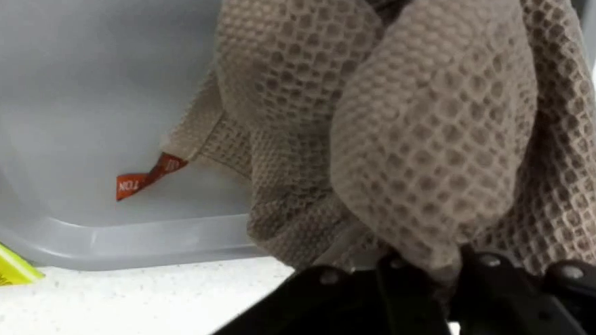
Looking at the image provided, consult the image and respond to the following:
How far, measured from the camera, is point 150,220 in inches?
11.09

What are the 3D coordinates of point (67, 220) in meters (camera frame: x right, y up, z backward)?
(-0.127, -0.030, -0.281)

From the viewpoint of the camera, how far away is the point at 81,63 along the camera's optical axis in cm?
22.7

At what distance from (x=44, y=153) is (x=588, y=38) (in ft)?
0.85

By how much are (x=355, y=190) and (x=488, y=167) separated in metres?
0.03

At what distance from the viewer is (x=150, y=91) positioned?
9.25 inches

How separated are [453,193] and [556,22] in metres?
0.07

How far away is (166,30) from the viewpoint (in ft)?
0.72

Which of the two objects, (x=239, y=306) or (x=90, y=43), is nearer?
(x=90, y=43)

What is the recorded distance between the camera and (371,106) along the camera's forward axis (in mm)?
119

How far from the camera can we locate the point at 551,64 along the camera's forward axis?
14.6 cm

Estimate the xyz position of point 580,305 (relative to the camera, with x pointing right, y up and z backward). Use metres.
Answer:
(0.064, -0.031, -0.107)

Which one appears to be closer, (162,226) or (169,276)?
(162,226)

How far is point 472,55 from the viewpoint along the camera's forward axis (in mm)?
114

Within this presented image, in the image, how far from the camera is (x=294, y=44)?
0.460ft

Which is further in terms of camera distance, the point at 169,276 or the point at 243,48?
the point at 169,276

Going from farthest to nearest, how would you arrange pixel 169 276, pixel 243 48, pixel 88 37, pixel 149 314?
pixel 149 314, pixel 169 276, pixel 88 37, pixel 243 48

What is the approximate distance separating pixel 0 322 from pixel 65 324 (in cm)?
4.0

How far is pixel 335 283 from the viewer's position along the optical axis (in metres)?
0.12

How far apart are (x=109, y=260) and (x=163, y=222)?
0.04m

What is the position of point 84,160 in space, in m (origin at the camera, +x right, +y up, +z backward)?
(-0.108, 0.003, -0.258)

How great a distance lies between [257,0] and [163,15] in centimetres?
8.8

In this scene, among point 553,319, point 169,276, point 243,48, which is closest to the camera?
point 553,319
